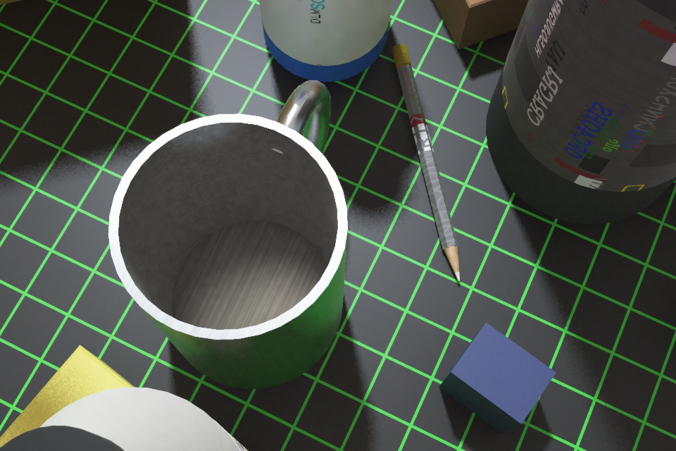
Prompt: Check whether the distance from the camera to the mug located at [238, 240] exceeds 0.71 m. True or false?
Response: false

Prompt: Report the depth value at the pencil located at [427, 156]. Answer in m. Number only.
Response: 0.386

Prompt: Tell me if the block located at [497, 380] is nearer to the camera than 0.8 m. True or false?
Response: true

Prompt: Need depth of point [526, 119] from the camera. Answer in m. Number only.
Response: 0.338

